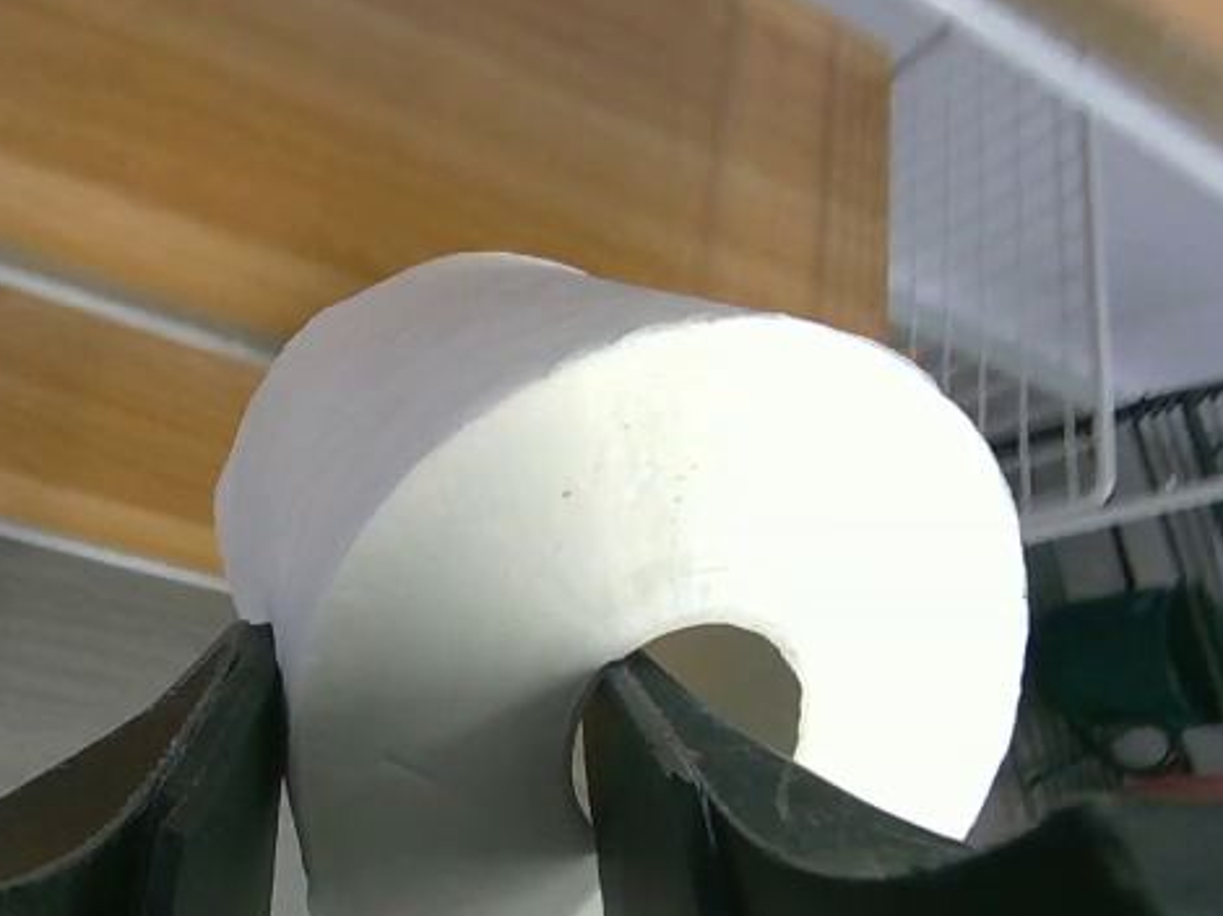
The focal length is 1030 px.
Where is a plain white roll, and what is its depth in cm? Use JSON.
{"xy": [513, 469], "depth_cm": 11.4}
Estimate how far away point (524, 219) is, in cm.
27.6
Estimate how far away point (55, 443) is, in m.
0.450
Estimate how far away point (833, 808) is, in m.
0.081
